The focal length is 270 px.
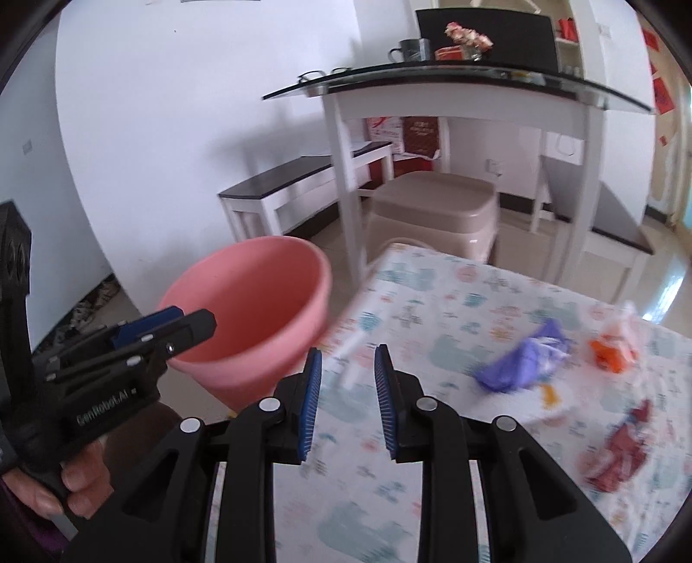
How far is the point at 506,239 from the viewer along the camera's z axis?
1.218 m

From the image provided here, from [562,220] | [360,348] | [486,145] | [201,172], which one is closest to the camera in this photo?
[360,348]

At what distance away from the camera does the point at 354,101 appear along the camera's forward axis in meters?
0.510

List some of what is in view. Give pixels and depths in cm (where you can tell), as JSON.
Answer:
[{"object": "purple wrapper", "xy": [523, 359], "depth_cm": 16.6}, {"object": "pink basin", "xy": [260, 303], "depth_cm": 40.1}, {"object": "orange scrap", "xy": [612, 351]}, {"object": "cloth-covered counter", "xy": [433, 286], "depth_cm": 28.6}]

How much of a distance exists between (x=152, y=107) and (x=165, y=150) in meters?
0.187

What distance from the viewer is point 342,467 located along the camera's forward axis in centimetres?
15.6

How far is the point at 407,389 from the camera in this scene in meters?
0.088

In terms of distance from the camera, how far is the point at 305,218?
1.435 meters

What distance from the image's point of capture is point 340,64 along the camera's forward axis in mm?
1206

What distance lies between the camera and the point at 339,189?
27.15 inches

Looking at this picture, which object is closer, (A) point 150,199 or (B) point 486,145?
(A) point 150,199

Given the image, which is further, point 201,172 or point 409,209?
point 201,172

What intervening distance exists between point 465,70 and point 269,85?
3.326ft

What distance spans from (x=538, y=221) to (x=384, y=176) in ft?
3.293

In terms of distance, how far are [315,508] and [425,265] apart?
0.273m

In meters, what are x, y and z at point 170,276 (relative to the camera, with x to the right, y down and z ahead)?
(-0.682, -0.033, 0.867)

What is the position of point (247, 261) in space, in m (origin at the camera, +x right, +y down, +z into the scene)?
(-0.146, -0.035, 0.370)

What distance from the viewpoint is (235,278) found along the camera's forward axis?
14.76 inches
